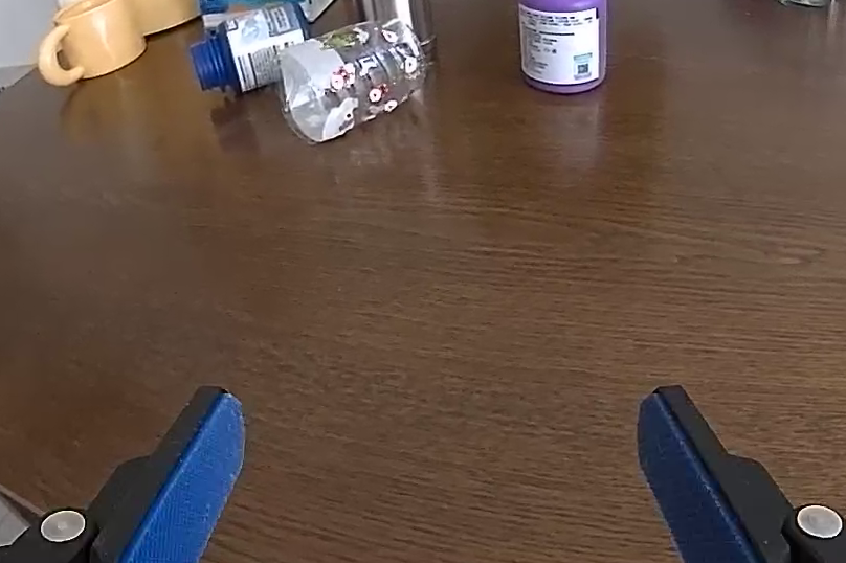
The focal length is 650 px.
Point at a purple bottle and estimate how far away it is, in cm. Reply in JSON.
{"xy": [564, 3], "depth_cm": 41.1}
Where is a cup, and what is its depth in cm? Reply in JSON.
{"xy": [98, 37], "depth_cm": 60.2}
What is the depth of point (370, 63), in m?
0.418
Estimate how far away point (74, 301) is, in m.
0.331
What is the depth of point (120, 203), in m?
0.408
